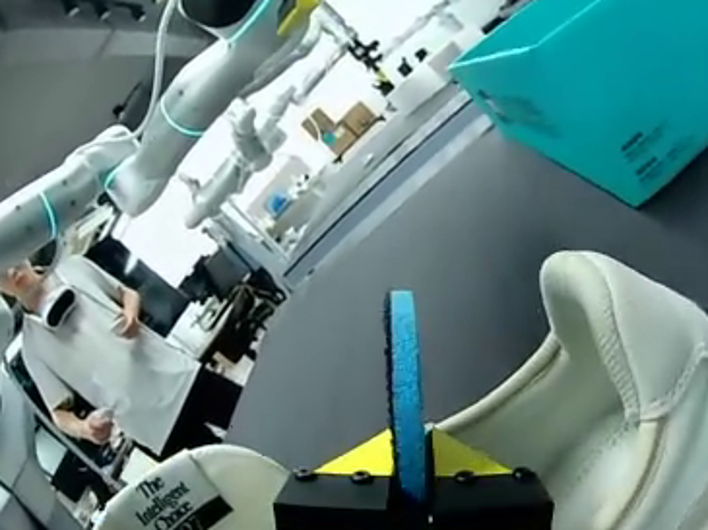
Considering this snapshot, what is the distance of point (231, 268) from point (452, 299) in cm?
220.6

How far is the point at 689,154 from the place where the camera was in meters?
0.21

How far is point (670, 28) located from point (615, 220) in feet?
0.50

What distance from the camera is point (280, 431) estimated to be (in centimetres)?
47.7

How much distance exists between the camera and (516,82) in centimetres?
28.6

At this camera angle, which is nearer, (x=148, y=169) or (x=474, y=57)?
(x=474, y=57)

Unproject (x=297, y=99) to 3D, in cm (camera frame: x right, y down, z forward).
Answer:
(-36.1, -98.7, 230.9)

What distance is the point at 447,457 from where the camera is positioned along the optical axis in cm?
9.2

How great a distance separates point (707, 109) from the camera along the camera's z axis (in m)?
0.20

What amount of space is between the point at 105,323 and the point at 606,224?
1.40 m

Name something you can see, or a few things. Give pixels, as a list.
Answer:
- insole (404, 348)

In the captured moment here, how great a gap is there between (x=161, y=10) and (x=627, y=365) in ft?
15.55

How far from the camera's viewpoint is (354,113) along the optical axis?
4.25 m

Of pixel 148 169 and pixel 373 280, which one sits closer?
pixel 373 280

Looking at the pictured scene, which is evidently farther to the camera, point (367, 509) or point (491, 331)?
point (491, 331)

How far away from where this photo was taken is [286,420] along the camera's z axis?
48.9 centimetres

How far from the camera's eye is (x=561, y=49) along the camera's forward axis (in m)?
0.20

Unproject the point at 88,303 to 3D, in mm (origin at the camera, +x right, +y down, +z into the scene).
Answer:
(-923, 119, 1186)
